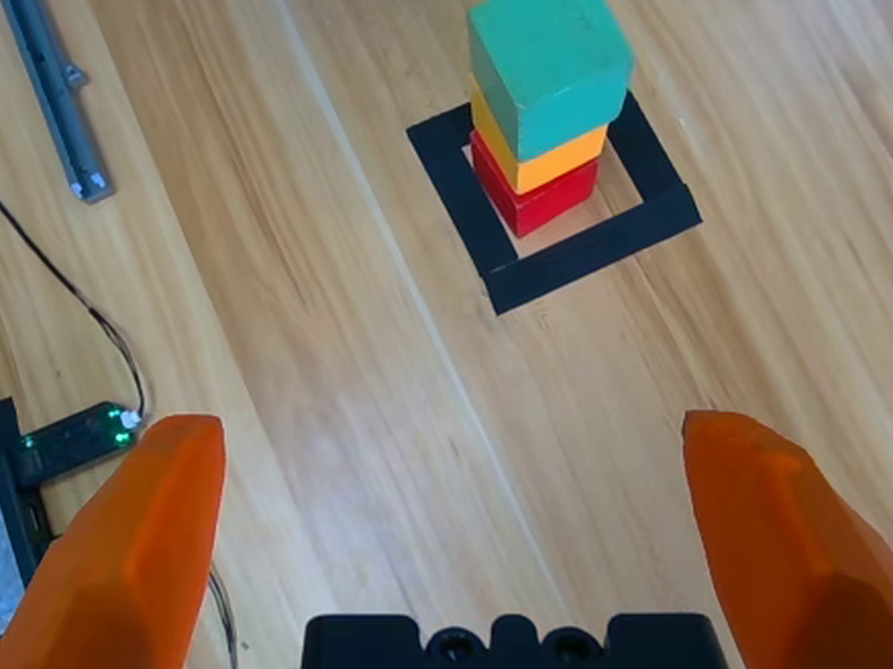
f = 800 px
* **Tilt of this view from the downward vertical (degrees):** 13°
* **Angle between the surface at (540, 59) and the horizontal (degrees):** 1°
